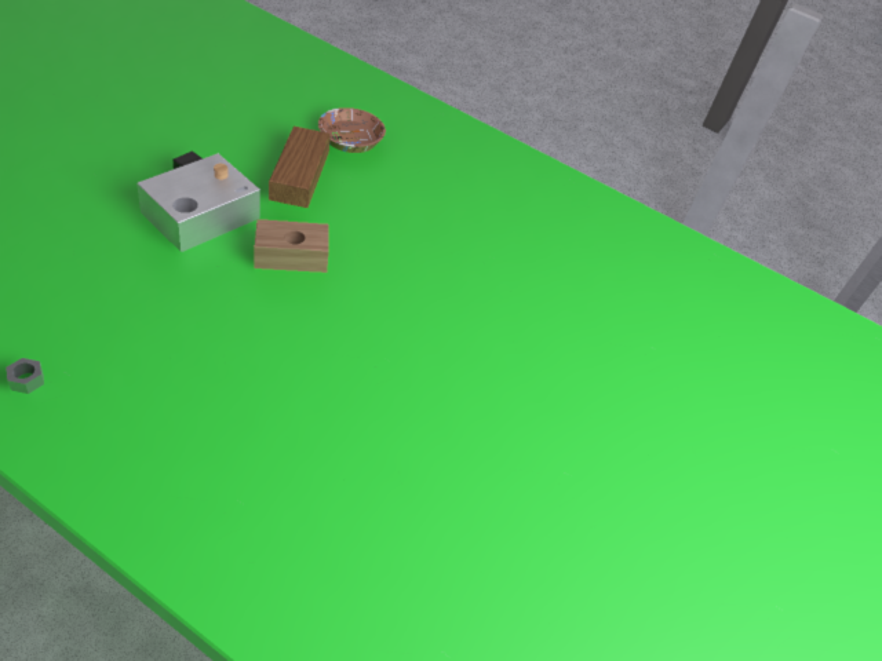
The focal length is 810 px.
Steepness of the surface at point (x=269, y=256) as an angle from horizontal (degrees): 90
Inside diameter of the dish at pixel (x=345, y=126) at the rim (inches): 3.0
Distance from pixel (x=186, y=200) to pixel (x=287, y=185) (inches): 4.4
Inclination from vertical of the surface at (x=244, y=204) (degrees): 1
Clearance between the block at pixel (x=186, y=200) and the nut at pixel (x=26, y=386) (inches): 7.4
